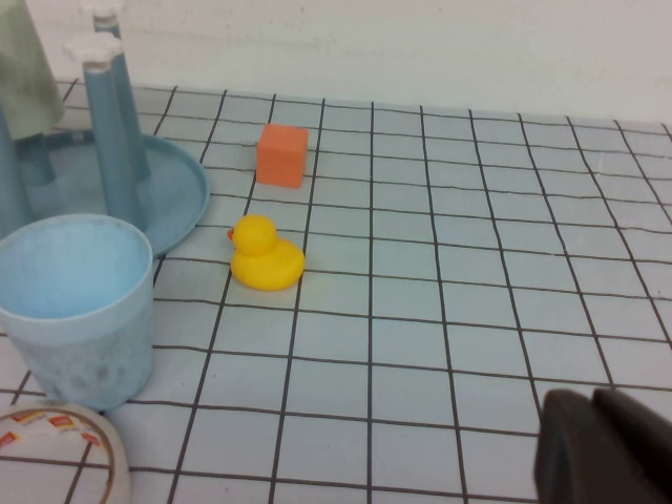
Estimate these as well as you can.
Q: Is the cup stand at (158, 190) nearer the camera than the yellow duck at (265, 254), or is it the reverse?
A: the yellow duck
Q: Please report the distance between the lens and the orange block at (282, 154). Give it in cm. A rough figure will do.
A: 45 cm
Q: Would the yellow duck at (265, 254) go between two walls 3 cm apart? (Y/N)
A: N
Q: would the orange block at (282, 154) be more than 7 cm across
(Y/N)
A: N
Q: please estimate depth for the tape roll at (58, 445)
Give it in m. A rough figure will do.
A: 0.30 m
